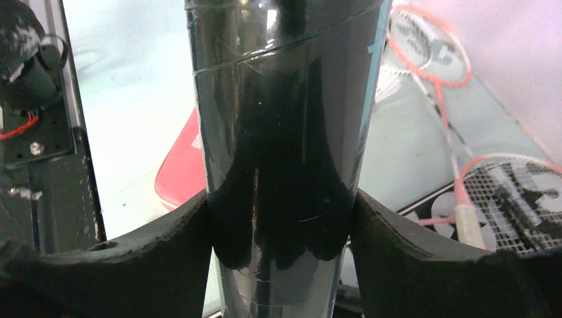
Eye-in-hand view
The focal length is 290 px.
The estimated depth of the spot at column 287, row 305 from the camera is 0.12 meters.
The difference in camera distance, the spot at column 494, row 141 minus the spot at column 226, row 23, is 0.43 meters.
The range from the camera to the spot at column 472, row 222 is 0.36 meters.
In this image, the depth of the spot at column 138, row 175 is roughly 0.37 meters.
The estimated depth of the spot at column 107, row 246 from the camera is 0.08 meters.
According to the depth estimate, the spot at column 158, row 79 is 0.45 meters from the camera.
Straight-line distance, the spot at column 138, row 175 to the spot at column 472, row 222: 0.43 meters.
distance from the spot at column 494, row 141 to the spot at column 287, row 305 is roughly 0.55 meters
